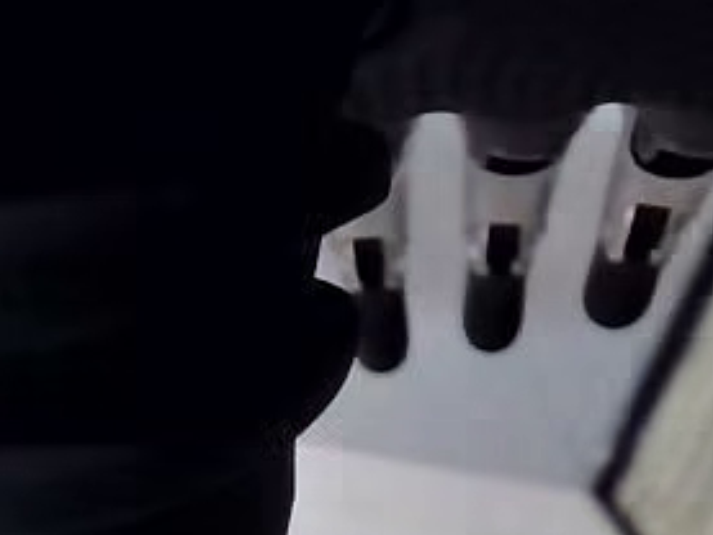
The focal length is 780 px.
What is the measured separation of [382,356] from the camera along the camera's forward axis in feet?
0.490

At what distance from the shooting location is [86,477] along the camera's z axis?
0.053 m

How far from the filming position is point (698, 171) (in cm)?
12.2

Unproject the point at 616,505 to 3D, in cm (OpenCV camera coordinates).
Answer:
(42.0, 38.3, 118.6)

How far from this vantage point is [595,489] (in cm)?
122.2

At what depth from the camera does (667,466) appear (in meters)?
1.277

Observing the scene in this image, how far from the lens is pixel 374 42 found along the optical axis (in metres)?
0.070

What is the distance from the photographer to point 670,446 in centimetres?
128.3

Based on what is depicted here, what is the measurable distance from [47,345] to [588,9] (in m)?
0.056

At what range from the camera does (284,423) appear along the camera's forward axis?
0.208 feet

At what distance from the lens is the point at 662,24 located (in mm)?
78

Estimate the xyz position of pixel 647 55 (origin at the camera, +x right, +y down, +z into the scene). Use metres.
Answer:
(0.030, -0.021, 0.082)

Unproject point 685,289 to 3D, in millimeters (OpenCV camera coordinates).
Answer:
(563, 35, 1299)
